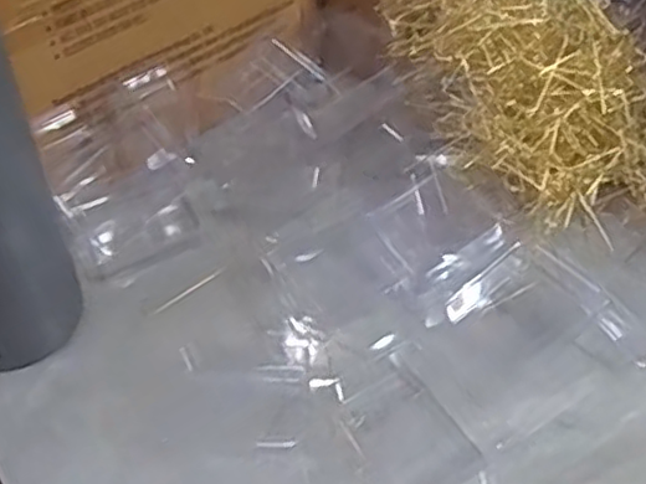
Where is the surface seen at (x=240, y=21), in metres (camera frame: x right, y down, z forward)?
(-0.068, -0.181, 0.619)

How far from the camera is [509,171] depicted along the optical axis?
516 mm

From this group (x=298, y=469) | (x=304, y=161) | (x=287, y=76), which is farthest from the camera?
(x=287, y=76)

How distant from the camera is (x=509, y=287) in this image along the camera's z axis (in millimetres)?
515

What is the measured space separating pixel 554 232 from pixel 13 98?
1.124 ft

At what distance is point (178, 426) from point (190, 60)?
28.1 cm

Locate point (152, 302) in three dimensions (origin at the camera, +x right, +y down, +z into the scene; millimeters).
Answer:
(-112, 36, 519)

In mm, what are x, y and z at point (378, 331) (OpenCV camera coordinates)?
(32, 51, 492)

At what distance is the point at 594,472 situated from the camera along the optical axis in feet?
1.405

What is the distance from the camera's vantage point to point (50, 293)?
477 millimetres

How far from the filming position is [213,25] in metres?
0.598

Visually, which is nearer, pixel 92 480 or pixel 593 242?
pixel 92 480

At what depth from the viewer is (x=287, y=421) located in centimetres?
45.7

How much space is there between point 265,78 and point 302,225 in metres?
0.175

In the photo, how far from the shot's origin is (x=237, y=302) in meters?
0.515

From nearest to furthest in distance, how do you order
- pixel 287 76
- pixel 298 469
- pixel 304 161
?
pixel 298 469 → pixel 304 161 → pixel 287 76

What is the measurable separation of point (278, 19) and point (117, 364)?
0.318 m

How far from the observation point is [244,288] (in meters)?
0.522

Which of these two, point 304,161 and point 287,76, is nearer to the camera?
point 304,161

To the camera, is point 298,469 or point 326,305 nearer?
point 298,469

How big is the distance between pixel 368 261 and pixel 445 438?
124 mm

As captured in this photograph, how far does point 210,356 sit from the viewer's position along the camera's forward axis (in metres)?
0.492

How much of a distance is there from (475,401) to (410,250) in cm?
10.5
